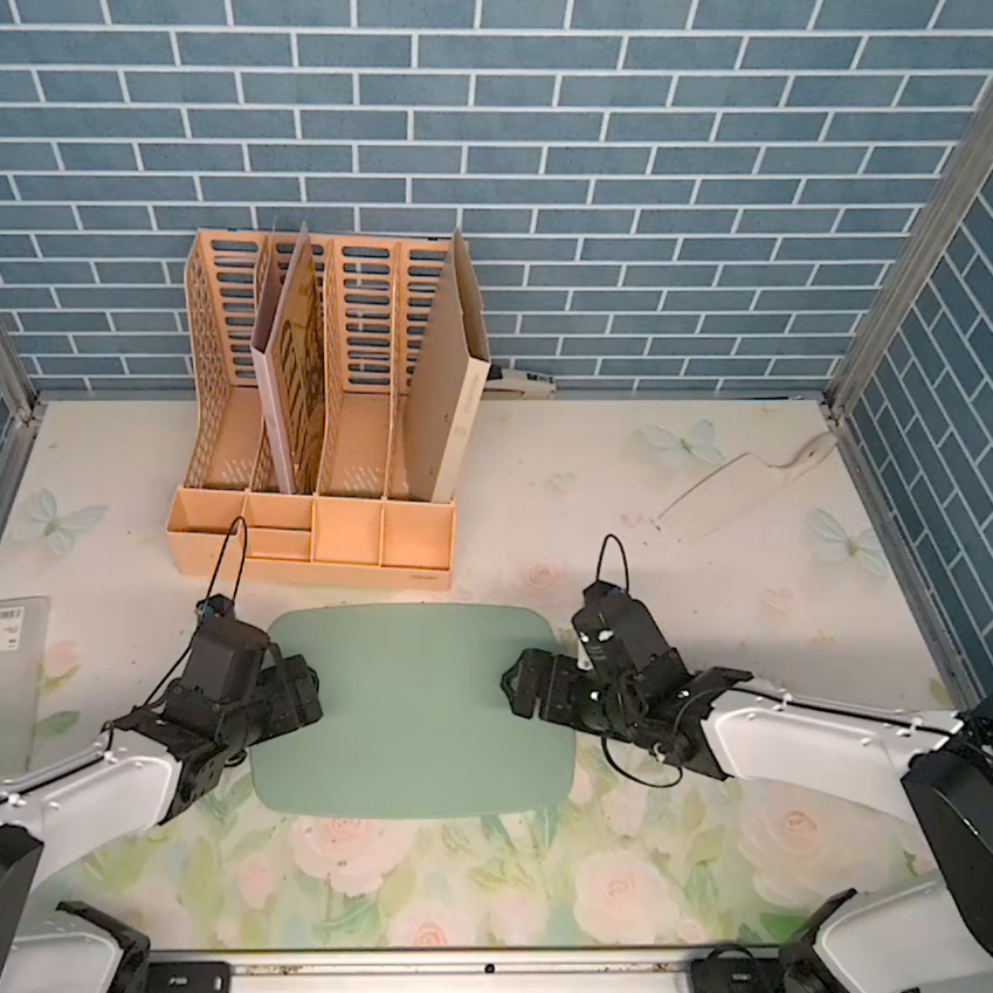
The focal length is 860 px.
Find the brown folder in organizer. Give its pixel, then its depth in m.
(292, 408), 0.959 m
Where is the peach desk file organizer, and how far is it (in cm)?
(325, 415), 106.2 cm
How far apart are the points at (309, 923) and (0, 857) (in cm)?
44.0
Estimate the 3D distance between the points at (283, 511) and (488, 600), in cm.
26.4
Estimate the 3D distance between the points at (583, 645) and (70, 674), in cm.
57.4
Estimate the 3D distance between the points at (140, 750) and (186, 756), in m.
0.038
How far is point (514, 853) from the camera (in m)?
0.843
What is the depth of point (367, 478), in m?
1.144
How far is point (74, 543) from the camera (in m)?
1.076
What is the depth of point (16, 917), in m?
0.456
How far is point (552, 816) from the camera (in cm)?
86.6
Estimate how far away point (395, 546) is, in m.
1.054
